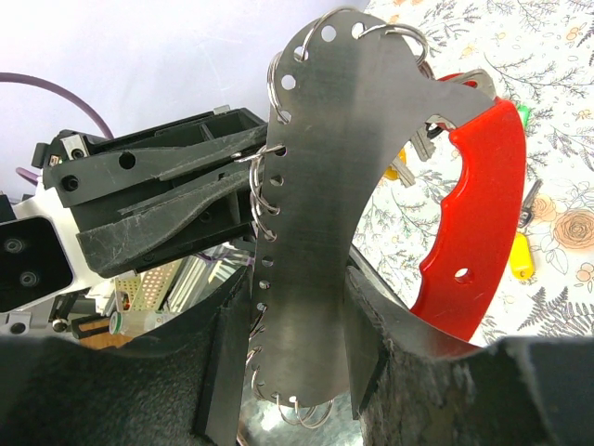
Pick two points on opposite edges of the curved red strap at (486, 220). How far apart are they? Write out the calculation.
True size ≈ 2.6 cm
Opposite edges: (441, 211), (516, 227)
Apparent size = √((516 - 441)² + (227 - 211)²) = 77 px
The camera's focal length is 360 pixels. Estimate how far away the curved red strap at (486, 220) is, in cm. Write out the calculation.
Depth = focal length × true size / apparent size = 360 × 2.6 / 77 = 12.2 cm
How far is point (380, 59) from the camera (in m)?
0.105
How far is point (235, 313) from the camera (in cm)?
10.3
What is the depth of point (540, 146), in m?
0.379
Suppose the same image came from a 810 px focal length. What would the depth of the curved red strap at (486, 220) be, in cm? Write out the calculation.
Depth = focal length × true size / apparent size = 810 × 2.6 / 77 = 27.4 cm
